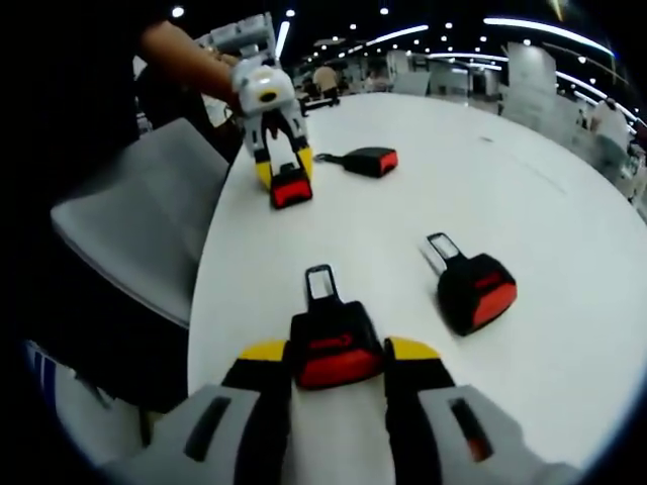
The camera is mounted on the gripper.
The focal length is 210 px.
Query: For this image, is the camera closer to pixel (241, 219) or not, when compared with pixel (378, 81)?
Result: yes
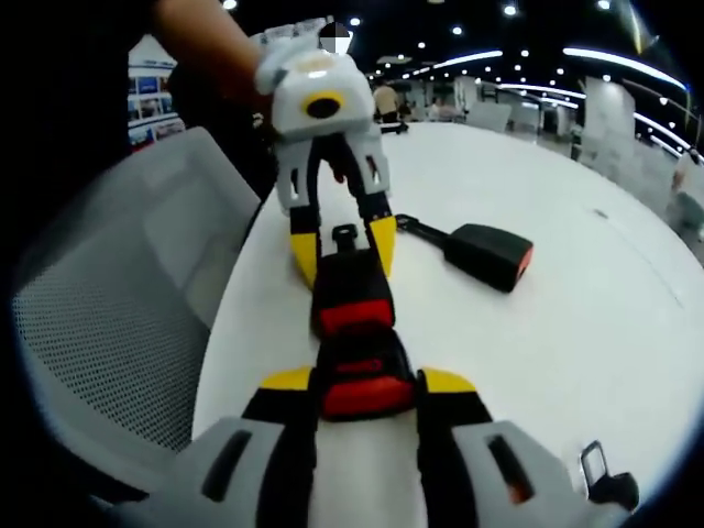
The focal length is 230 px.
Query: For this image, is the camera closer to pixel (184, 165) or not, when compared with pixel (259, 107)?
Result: no
